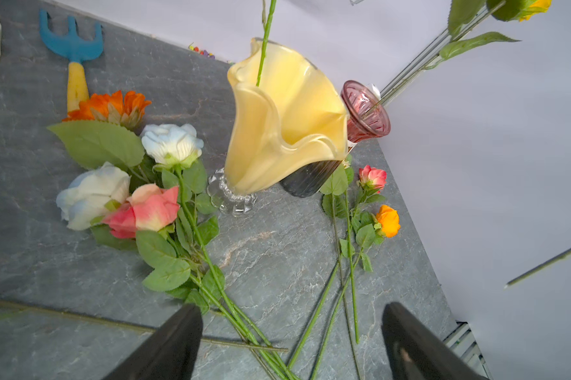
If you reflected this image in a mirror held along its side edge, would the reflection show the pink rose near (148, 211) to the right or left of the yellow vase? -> Right.
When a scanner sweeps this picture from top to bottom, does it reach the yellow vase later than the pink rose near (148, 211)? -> No.
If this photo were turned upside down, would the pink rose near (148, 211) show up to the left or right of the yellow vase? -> Right.
